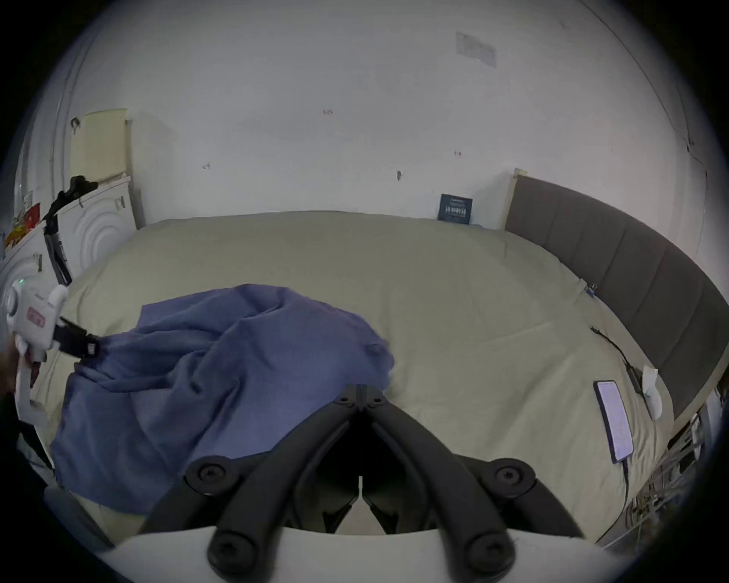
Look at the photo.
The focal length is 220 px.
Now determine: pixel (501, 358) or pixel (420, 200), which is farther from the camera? pixel (420, 200)
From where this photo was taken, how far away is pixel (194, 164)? 30 in
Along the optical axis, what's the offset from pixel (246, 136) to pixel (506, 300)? -14 in
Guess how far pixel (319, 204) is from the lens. 37 in
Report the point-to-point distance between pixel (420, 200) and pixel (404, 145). 11 in
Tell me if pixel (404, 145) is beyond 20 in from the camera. yes
